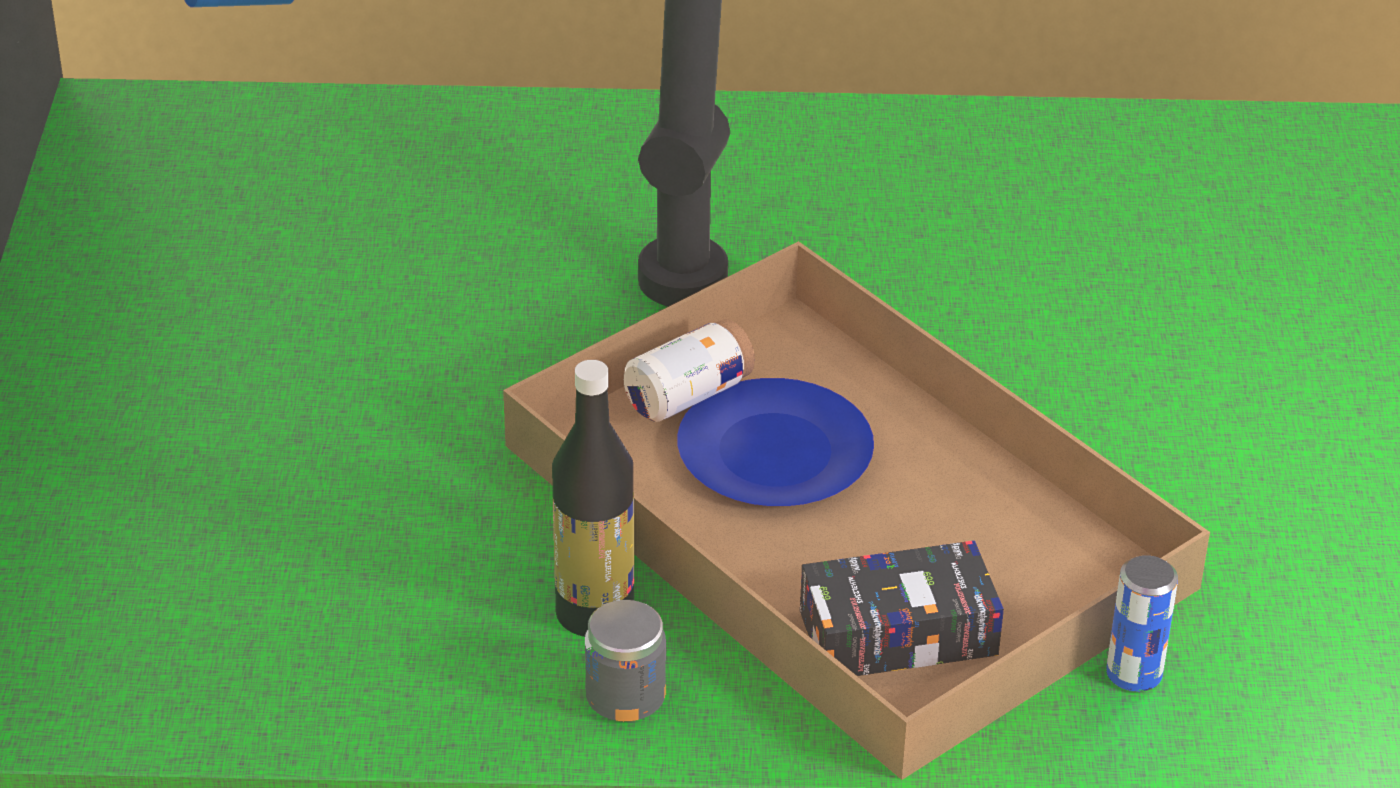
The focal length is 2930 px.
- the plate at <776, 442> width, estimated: 0.20 m
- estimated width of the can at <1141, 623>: 0.05 m
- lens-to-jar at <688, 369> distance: 3.00 m
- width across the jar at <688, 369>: 0.07 m
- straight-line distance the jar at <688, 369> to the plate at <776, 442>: 0.12 m
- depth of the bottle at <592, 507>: 2.71 m
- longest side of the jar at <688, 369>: 0.14 m
